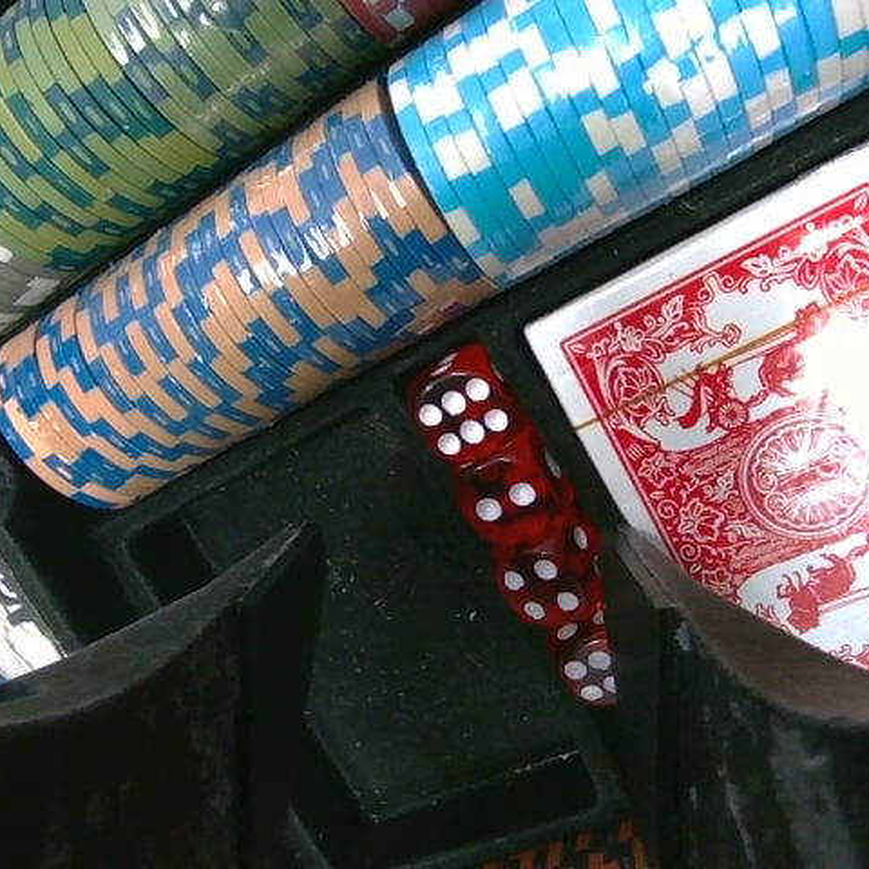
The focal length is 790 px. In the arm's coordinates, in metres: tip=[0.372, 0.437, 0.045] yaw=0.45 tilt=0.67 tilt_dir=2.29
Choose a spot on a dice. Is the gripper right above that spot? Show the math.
Dice: at (469, 420)
Going straight down, the gripper lands at: (465, 538)
Error right in the image ≈ 0.002 m
Error up in the image ≈ 0.023 m
Image right, in the arm's axes = (cos(yaw), sin(yaw)) = (cos(0.45), sin(0.45)) = (0.900, 0.435)
Image up, in the arm's axes = (-sin(yaw), cos(yaw)) = (-0.435, 0.900)
Move = error right × image right + error up × image up = 0.002 × (0.900, 0.435) + 0.023 × (-0.435, 0.900) = (-0.008, 0.022) m
Target = tip + move = (0.372, 0.437) + (-0.008, 0.022) = (0.364, 0.459) m
Length of the move = √((-0.008)² + 0.022²) = 0.023 m
Lined up (within 0.02 m)? 0.023 ≥ 0.02, so no
